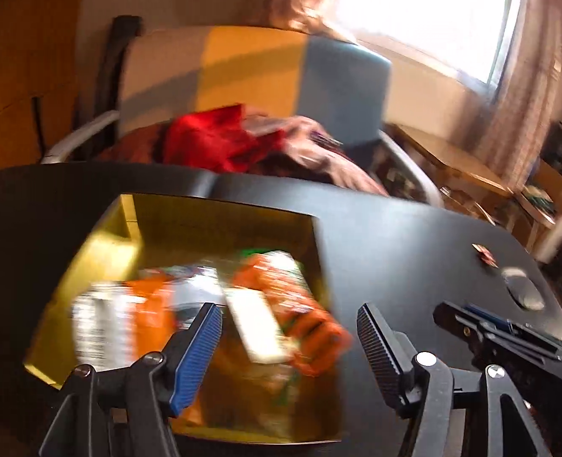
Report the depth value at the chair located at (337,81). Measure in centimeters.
I'd estimate 88.0 centimeters.
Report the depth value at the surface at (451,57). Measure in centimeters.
I'd estimate 102.9 centimeters.
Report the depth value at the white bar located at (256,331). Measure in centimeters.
I'd estimate 19.0 centimeters.
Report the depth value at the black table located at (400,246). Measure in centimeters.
I'd estimate 42.1 centimeters.
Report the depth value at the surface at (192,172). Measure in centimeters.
I'd estimate 50.3 centimeters.
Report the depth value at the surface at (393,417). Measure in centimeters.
I'd estimate 19.6 centimeters.
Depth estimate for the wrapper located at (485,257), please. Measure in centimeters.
The depth is 42.7 centimeters.
